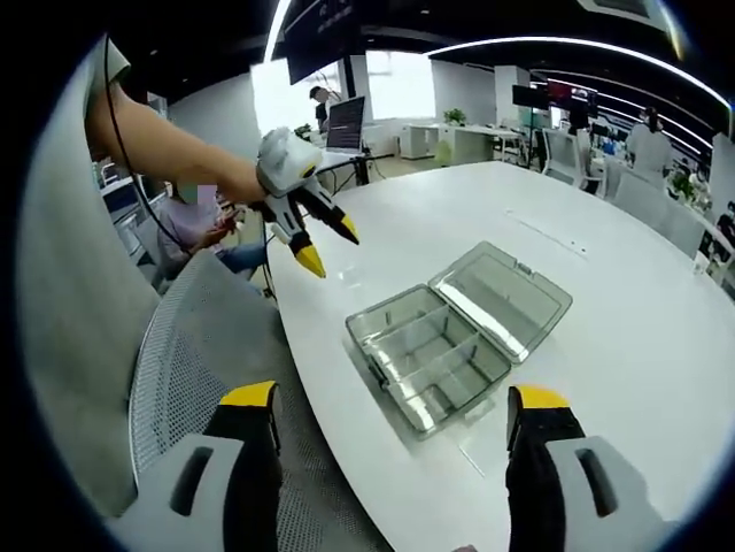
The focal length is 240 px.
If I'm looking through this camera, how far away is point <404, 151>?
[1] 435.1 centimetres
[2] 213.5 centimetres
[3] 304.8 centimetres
1
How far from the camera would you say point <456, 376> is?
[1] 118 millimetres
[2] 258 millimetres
2
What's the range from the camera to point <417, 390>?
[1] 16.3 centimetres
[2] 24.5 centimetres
2
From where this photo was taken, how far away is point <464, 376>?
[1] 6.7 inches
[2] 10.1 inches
2
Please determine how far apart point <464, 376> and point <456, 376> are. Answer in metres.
0.010 metres
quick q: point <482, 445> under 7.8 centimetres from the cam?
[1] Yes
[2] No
2
